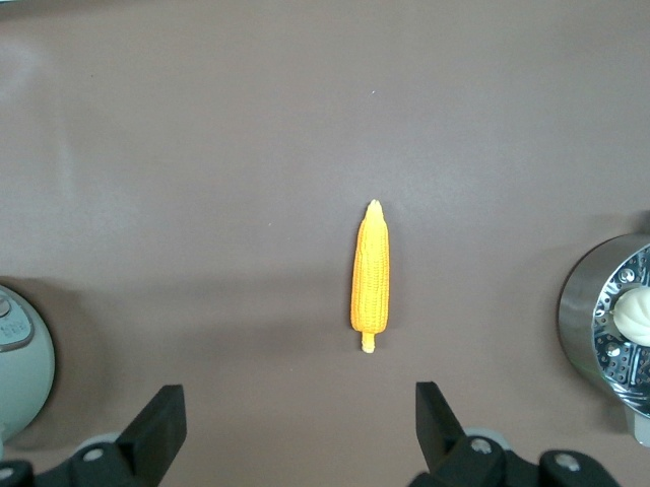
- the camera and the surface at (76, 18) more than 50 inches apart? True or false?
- False.
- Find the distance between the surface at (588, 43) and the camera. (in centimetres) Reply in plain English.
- The distance between the lens and the surface at (588, 43) is 52.6 centimetres.
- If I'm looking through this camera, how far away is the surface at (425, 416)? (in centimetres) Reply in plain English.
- The camera is separated from the surface at (425, 416) by 13.4 centimetres.
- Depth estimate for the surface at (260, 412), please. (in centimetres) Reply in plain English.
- The range from the camera to the surface at (260, 412) is 57.6 centimetres.
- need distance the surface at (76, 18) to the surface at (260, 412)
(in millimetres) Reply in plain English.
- The straight-line distance between the surface at (76, 18) and the surface at (260, 412) is 626 millimetres.
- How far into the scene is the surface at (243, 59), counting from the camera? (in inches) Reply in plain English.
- Measured from the camera, the surface at (243, 59) is 21.6 inches away.
